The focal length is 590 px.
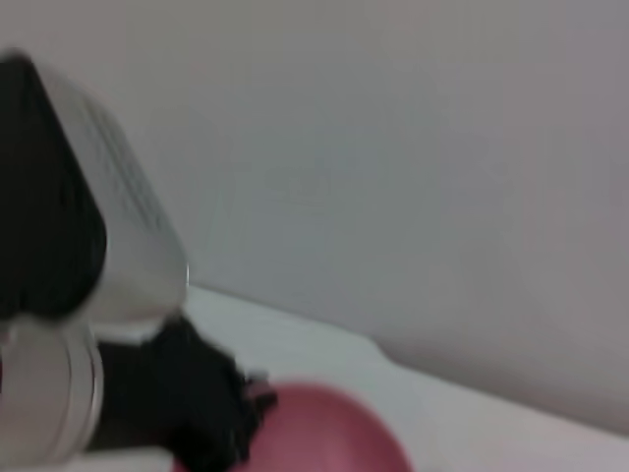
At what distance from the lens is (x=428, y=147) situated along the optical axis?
429mm

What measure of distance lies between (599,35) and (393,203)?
0.188 meters

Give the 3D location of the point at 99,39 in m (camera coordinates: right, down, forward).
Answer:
(-0.197, -0.176, 0.535)

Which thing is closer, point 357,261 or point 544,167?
point 544,167

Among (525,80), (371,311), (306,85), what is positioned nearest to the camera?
(525,80)

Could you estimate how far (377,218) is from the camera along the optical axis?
0.488 m

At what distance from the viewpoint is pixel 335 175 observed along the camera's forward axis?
0.486 metres

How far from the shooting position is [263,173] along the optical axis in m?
0.524

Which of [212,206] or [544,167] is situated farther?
[212,206]

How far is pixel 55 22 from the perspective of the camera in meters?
0.552

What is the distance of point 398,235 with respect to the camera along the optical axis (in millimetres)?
487

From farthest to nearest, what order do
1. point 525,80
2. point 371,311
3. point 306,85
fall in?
point 371,311 > point 306,85 > point 525,80

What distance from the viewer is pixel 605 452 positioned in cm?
45.9

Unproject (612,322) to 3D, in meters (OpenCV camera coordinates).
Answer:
(0.207, 0.060, 0.427)

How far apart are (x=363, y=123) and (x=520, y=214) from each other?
13.2cm

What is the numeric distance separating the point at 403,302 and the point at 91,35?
0.365m

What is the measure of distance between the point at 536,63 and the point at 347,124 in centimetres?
14.4

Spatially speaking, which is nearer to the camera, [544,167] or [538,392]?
[544,167]

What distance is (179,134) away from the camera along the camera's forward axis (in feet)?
1.801

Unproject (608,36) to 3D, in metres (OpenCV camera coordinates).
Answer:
(0.160, -0.111, 0.333)

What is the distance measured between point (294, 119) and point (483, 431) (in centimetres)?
29.2

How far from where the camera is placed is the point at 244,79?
480 millimetres

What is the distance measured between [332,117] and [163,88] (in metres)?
0.169
